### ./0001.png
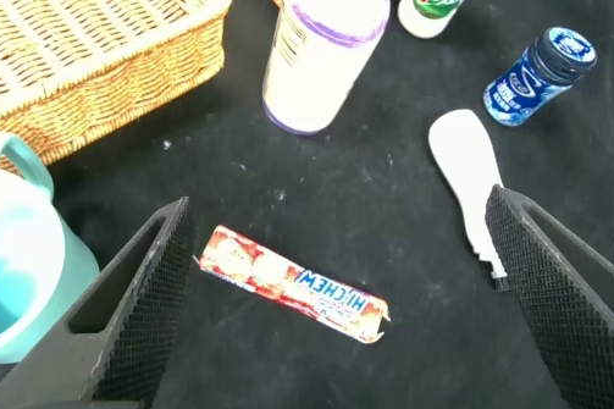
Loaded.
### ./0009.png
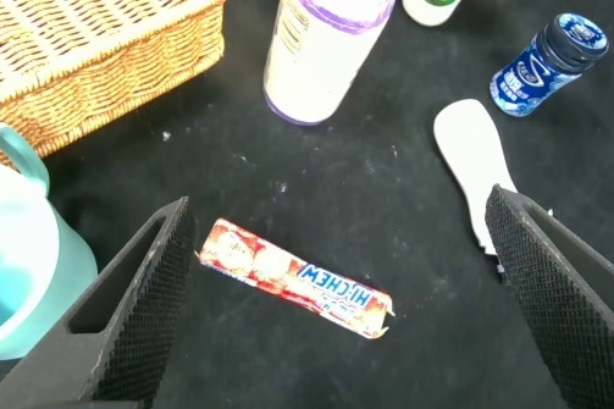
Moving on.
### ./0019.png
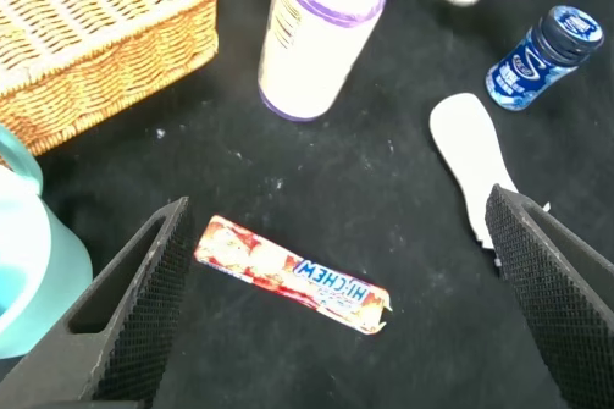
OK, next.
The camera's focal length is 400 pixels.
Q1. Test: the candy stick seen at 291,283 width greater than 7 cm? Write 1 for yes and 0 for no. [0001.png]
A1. 0

